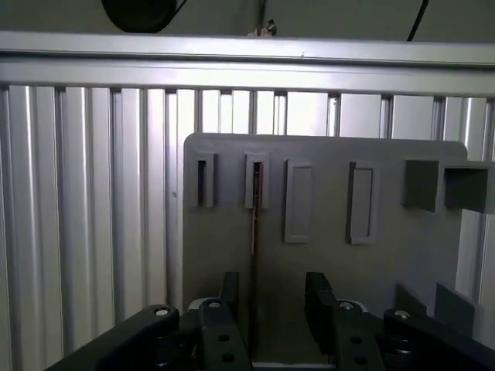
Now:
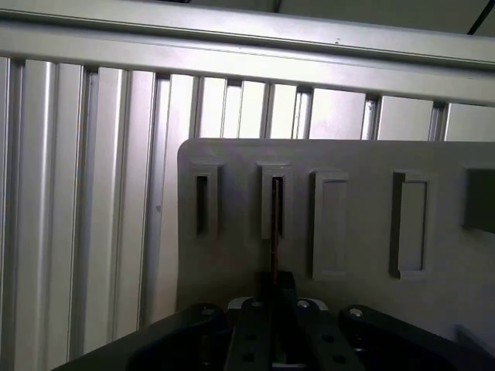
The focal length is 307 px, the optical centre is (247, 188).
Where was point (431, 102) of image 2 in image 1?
[379, 96]
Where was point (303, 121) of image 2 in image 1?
[281, 117]
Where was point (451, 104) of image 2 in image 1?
[395, 96]
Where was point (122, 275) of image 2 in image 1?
[151, 248]
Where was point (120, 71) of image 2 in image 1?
[137, 90]
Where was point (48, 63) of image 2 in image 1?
[82, 88]
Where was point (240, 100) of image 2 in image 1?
[232, 105]
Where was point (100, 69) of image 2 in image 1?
[122, 90]
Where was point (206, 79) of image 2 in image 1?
[204, 91]
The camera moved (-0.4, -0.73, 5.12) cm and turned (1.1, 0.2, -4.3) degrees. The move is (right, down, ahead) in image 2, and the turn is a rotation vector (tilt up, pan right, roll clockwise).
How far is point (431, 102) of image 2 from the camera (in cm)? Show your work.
Match in image 1: (379, 96)
Lens distortion: small
Corrected for the turn = (379, 96) rotated by (-1.1, -0.2, 4.3) degrees = (383, 113)
Parallax in x = 383 - 431 = -48 px
Pixels from centre = 383 - 247 = 136 px
Depth = (focal length × move right - pixels from centre × move ahead) / parallax = (307 × (-0.4) - 136 × 5.12) / (-48) = (-122.8 - 696.32) / (-48) = -819.12 / (-48) = 17.1 cm
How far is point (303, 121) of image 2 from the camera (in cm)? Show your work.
Match in image 1: (281, 117)
Lens distortion: small
Corrected for the turn = (281, 117) rotated by (-1.1, -0.2, 4.3) degrees = (285, 126)
Parallax in x = 285 - 303 = -18 px
Pixels from centre = 285 - 247 = 38 px
Depth = (focal length × move right - pixels from centre × move ahead) / parallax = (307 × (-0.4) - 38 × 5.12) / (-18) = (-122.8 - 194.56) / (-18) = -317.36 / (-18) = 17.6 cm
